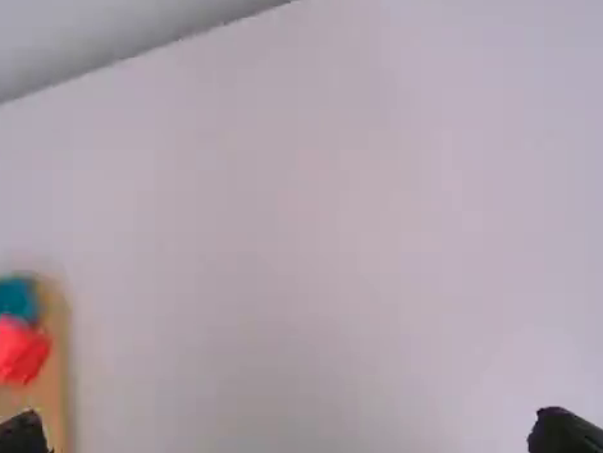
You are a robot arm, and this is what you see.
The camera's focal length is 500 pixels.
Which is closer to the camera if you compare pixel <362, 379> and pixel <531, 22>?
pixel <362, 379>
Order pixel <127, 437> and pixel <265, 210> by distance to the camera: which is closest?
pixel <127, 437>
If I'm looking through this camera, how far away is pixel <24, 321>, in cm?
30.0
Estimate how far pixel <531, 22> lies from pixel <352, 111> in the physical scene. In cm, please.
13.2
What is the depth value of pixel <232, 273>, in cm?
30.3
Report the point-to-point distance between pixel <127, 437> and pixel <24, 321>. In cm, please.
9.8
